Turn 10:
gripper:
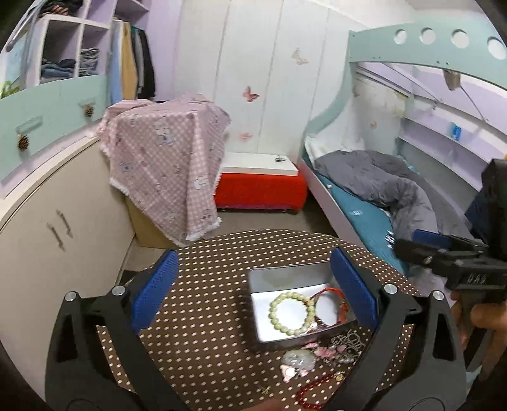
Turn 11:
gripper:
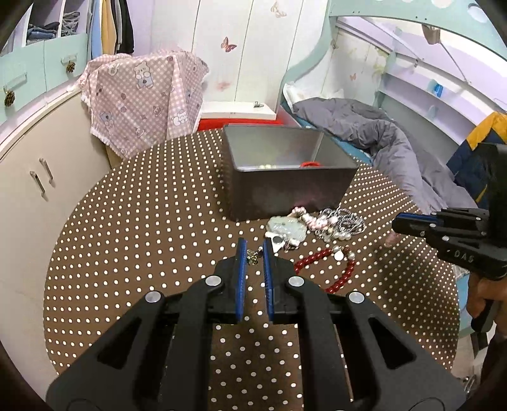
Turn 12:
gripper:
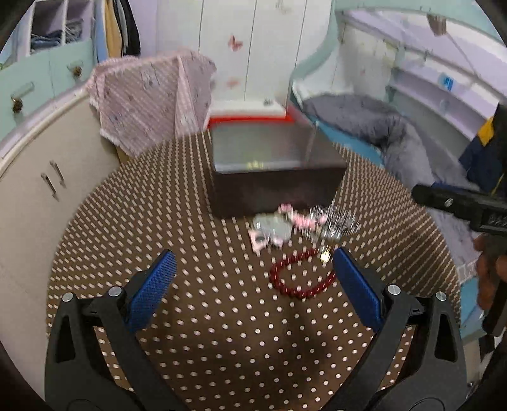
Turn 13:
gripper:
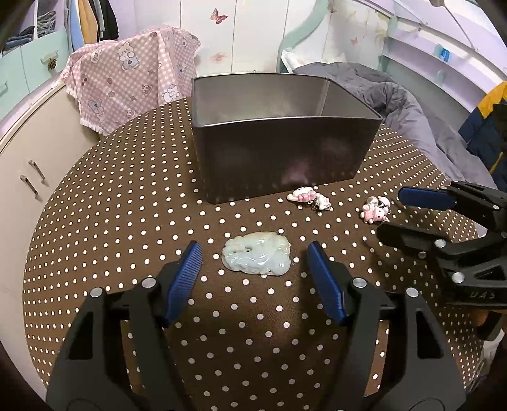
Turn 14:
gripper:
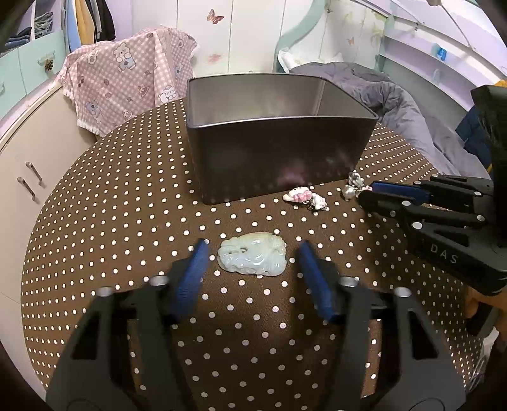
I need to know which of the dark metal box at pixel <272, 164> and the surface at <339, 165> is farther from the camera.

The surface at <339, 165>

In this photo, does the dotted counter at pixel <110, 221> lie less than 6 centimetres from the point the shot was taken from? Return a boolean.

False

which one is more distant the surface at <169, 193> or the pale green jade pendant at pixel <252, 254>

The surface at <169, 193>

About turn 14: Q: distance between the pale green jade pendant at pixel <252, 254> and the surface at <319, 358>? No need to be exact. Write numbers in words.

Eight centimetres

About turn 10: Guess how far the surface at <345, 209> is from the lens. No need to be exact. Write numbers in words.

One hundred two centimetres

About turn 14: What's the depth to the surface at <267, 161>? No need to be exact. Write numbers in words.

Thirteen centimetres

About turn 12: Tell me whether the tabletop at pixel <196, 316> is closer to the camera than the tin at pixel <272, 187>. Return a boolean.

True

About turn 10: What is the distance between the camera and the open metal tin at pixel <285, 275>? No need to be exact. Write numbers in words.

Twenty-four centimetres

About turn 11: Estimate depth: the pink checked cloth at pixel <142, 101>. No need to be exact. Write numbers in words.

Seventy-one centimetres

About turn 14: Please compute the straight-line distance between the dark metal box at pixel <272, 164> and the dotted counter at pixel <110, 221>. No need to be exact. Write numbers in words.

Fourteen centimetres

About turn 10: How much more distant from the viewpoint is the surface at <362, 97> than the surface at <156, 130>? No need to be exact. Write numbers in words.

Sixty-nine centimetres

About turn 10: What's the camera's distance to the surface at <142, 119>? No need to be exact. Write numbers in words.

Seventy-one centimetres

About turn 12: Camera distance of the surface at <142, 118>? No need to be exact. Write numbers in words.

Seventy-eight centimetres

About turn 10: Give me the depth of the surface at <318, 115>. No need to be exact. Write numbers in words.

One hundred fifty-one centimetres

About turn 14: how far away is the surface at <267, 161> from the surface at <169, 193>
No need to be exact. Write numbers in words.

Eight centimetres

